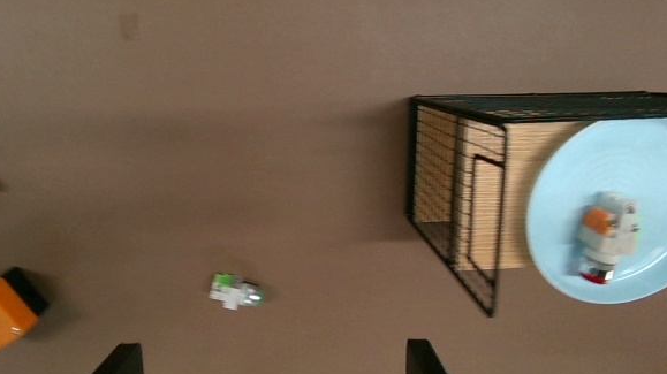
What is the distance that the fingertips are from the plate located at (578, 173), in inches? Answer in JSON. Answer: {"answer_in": 14.0}
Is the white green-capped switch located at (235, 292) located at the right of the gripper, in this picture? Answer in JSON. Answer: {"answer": false}
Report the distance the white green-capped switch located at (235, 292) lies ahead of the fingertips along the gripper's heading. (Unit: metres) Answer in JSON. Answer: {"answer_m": 0.388}
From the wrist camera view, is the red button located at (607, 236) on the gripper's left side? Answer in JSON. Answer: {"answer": false}
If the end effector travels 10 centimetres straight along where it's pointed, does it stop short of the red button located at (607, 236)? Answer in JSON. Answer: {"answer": true}
